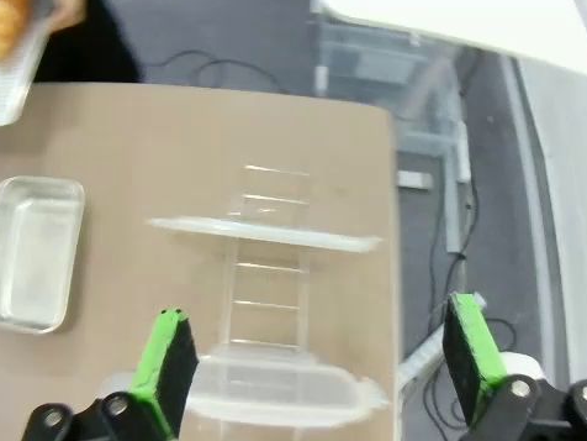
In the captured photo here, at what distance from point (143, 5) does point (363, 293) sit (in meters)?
1.92

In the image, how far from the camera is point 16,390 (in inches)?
18.05

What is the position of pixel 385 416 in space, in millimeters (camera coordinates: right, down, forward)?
(110, 244, 512)

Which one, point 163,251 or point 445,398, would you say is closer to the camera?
point 163,251

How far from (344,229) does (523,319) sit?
1277 mm

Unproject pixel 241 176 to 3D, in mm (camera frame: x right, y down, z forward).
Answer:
(-72, -60, 608)

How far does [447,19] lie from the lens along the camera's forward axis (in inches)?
28.10

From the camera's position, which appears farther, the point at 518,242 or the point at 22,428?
the point at 518,242

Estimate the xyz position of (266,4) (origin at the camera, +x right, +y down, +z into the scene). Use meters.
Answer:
(-0.144, -1.035, 1.989)

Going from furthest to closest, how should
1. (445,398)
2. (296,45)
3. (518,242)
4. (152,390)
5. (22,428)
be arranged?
(296,45) > (518,242) > (445,398) > (22,428) > (152,390)

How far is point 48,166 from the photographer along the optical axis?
57.2cm

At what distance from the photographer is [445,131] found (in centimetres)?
174.7

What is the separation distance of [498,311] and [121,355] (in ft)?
4.70

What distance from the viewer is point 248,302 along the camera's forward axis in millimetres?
547

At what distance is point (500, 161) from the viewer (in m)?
1.78

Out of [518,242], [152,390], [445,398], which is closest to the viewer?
[152,390]

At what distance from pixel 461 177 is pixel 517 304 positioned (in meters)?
0.56

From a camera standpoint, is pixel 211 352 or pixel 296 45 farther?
pixel 296 45

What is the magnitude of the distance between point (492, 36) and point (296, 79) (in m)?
1.21

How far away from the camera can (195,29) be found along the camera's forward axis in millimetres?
1876

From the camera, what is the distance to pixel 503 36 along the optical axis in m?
0.71

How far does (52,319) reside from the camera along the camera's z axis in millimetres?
498

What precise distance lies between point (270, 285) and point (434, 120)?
142.3 cm
